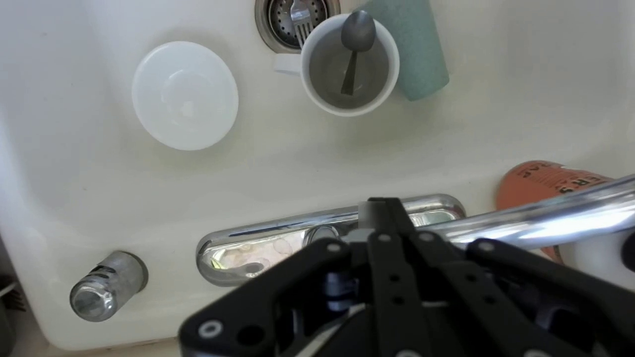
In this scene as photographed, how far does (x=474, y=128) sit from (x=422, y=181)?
0.195m

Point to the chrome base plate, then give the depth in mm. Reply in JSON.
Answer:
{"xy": [278, 248], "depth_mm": 338}

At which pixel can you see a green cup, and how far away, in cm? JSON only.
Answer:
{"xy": [413, 49], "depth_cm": 42.3}

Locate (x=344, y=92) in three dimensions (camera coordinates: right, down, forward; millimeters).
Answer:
(32, -120, 493)

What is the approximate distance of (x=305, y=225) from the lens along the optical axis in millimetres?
336

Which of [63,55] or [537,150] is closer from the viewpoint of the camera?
[537,150]

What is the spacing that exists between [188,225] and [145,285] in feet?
0.252

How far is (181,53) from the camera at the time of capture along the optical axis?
469mm

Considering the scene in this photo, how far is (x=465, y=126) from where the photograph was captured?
19.16 inches

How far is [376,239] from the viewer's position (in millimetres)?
126

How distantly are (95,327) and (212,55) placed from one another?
33.8 centimetres

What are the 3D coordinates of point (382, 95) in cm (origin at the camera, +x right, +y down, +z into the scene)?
(6.2, -8.6, 36.6)

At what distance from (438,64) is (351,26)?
141mm

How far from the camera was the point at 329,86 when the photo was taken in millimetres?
484

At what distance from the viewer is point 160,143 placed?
1.630ft

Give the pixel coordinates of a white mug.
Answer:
(349, 106)

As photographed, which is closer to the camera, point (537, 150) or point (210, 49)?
point (537, 150)

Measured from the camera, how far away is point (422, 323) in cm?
7.8

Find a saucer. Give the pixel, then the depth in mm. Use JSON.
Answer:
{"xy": [185, 95], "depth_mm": 487}

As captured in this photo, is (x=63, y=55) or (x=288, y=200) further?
(x=63, y=55)

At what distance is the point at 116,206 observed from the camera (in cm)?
39.8
